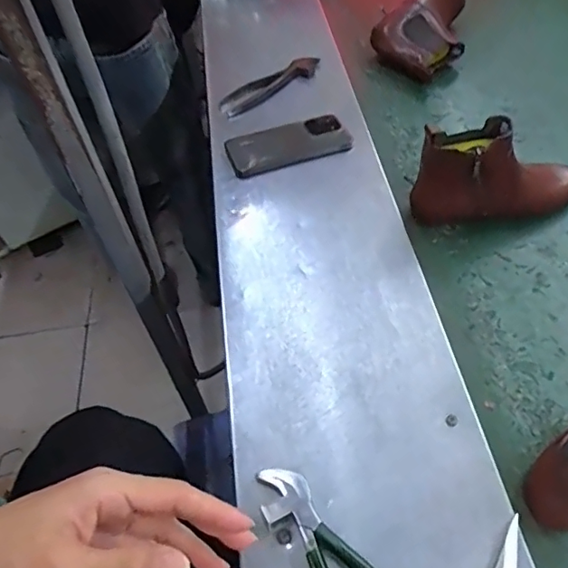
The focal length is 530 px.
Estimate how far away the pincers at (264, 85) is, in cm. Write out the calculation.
Edges: (221, 110), (319, 61)
True span across the line of sight ≈ 17.7 cm
Span in pixels = √((319 − 221)² + (110 − 61)²) = 110 px
Depth = focal length × true span ÷ span in pixels = 530 × 17.7 ÷ 110 = 85.3 cm
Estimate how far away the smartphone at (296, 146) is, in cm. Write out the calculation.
Edges: (229, 161), (346, 129)
True span across the line of sight ≈ 17.3 cm
Span in pixels = √((346 − 229)² + (161 − 129)²) = 121 px
Depth = focal length × true span ÷ span in pixels = 530 × 17.3 ÷ 121 = 75.8 cm
